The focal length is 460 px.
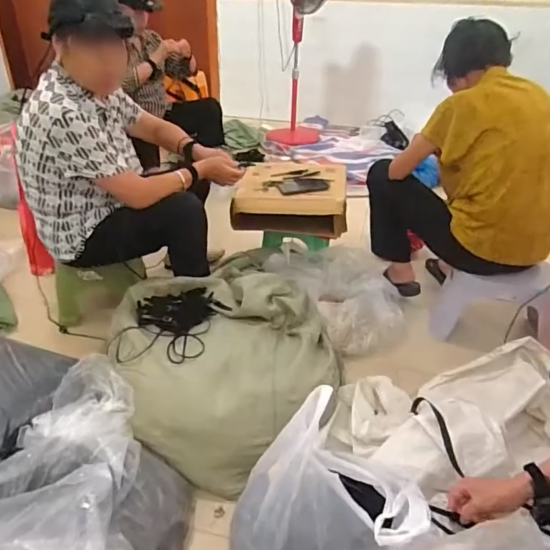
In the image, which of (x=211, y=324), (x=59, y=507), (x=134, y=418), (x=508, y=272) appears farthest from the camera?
(x=508, y=272)

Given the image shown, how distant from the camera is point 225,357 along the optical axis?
1.094m

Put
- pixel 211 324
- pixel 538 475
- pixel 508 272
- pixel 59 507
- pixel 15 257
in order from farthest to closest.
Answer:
pixel 15 257 → pixel 508 272 → pixel 211 324 → pixel 538 475 → pixel 59 507

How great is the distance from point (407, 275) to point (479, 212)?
1.271ft

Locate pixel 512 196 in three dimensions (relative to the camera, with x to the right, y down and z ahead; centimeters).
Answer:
(61.7, -20.4, 120.3)

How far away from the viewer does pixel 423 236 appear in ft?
5.141

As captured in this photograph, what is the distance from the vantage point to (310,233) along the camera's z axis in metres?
1.623

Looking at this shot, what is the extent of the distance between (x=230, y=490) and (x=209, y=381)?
0.224 meters

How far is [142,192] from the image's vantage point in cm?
130.4

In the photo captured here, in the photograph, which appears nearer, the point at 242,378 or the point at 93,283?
the point at 242,378

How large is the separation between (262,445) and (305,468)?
221 millimetres

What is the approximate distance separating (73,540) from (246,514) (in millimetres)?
291

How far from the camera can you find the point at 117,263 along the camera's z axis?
140.0 centimetres

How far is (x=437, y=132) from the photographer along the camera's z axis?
4.257 feet

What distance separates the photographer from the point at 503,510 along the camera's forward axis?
84.3 cm

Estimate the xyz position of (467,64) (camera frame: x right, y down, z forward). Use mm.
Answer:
(556, -608, 1337)

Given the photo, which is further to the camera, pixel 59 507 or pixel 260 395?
pixel 260 395

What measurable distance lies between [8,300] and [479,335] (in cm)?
155.0

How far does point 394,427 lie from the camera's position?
107.6 centimetres

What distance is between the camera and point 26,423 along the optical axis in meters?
0.981

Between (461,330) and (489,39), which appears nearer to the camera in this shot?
(489,39)

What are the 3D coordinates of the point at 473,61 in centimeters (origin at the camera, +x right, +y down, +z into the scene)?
(56.6, -60.7, 131.4)

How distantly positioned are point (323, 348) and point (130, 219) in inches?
26.03
